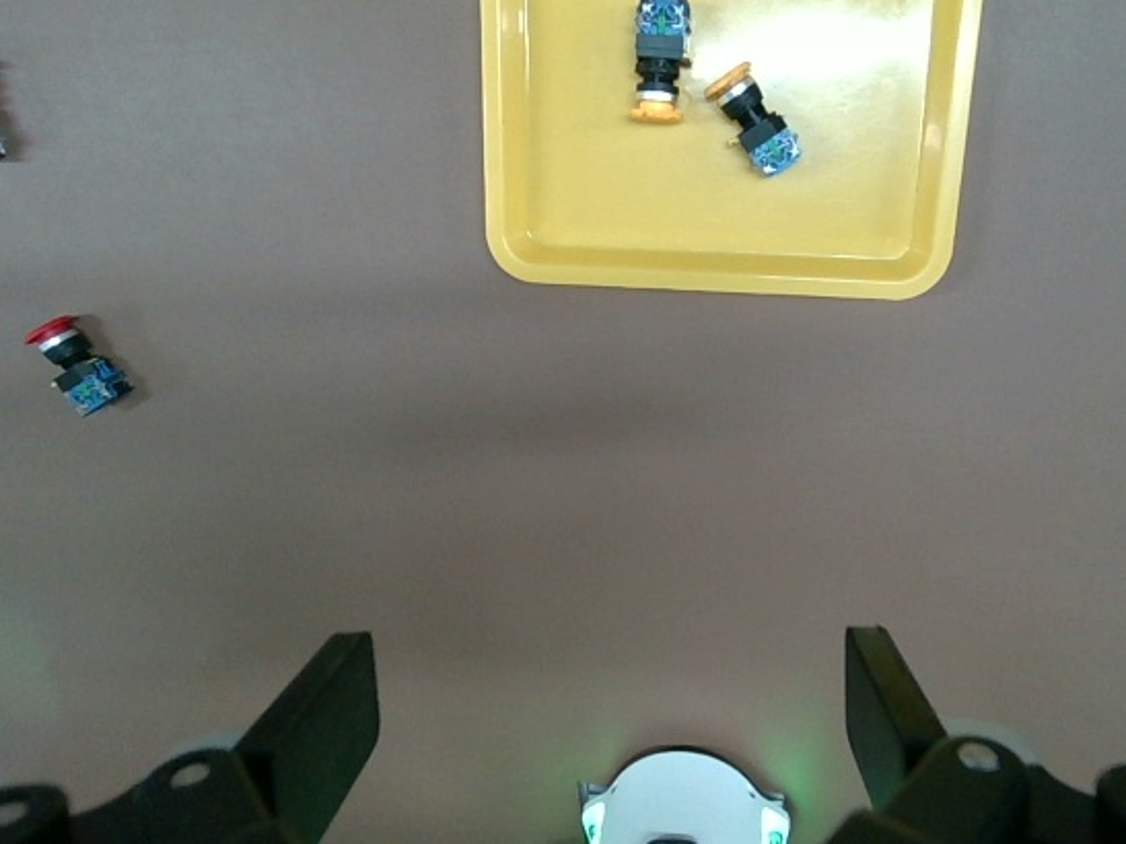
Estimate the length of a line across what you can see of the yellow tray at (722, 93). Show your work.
Real size ≈ 33.0 cm
Opposite edges: (484, 93), (968, 93)
Size in the image = 968 - 484 = 484 px
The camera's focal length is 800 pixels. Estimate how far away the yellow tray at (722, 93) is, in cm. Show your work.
Distance from the camera = focal length · real size / size in the image = 800 · 33.0 / 484 = 54.5 cm
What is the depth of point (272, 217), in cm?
62.2
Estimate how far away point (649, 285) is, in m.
0.582
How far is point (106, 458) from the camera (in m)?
0.694
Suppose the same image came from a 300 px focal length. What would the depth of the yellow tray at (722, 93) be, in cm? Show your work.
Distance from the camera = focal length · real size / size in the image = 300 · 33.0 / 484 = 20.5 cm
